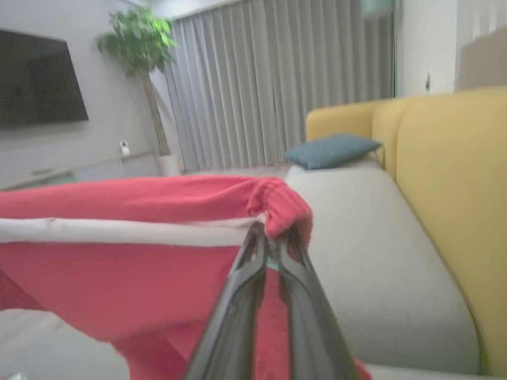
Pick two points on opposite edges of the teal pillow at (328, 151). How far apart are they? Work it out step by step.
True span ≈ 49.2 cm
Endpoints: (292, 162), (372, 140)
Span in the image = √((372 - 292)² + (162 - 140)²) = 83 px
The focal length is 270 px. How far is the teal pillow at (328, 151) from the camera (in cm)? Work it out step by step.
Depth = focal length × true span / span in the image = 270 × 49.2 / 83 = 160.0 cm
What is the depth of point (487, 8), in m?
1.17
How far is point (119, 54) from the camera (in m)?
2.88
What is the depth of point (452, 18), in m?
1.31
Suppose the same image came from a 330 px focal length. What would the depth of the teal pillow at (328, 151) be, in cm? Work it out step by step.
Depth = focal length × true span / span in the image = 330 × 49.2 / 83 = 195.6 cm
